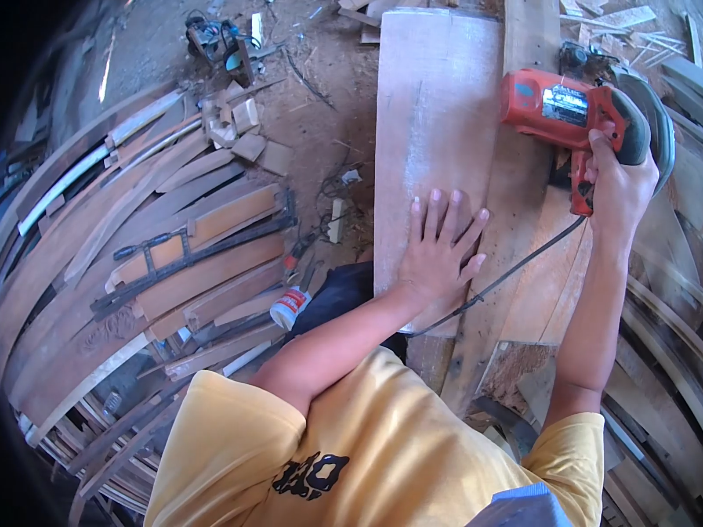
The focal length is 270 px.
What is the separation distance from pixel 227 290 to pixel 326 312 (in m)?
0.797

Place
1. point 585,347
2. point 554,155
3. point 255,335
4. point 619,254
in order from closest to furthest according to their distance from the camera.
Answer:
point 619,254
point 585,347
point 554,155
point 255,335

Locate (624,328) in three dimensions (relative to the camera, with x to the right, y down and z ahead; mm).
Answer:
(912, 219, 542)

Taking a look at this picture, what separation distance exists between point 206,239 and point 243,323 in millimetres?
660

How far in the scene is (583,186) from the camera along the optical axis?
231 millimetres

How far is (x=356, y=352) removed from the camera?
0.348 m

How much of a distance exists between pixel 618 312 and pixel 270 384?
408 millimetres

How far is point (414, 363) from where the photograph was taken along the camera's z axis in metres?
0.632

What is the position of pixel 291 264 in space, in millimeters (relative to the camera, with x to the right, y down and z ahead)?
(-316, 5, 1411)

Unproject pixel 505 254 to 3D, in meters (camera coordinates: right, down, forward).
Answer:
(0.253, -0.017, 0.397)

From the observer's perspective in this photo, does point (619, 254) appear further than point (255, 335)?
No

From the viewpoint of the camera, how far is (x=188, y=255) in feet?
3.241

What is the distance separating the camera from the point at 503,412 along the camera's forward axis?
1192 mm

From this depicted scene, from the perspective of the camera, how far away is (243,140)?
1.127m

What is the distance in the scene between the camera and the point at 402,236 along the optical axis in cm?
45.1

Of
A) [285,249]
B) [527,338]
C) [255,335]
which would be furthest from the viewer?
[255,335]

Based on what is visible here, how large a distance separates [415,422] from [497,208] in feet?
1.064

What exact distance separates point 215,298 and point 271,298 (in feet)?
1.518

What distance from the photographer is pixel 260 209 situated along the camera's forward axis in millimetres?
1206

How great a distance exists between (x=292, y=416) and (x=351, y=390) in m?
0.094

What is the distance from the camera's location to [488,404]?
129.4 centimetres

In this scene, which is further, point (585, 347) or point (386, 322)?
point (386, 322)
